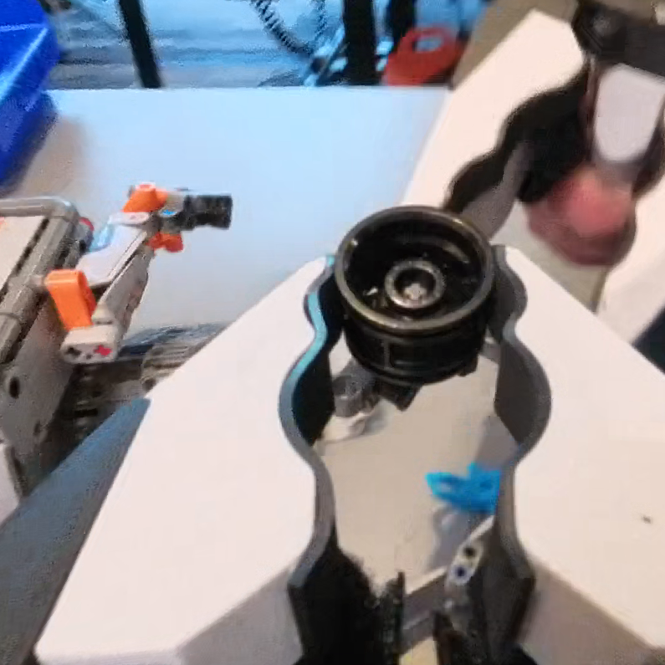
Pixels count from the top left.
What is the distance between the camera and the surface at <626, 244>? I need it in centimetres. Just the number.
16.2
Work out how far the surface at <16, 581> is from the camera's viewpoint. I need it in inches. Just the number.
2.9
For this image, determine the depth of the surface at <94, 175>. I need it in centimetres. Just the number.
50.4
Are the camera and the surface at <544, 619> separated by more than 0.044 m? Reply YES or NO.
YES
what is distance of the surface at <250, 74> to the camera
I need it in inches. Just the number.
108.7
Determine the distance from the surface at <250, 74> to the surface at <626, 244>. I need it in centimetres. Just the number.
281.7
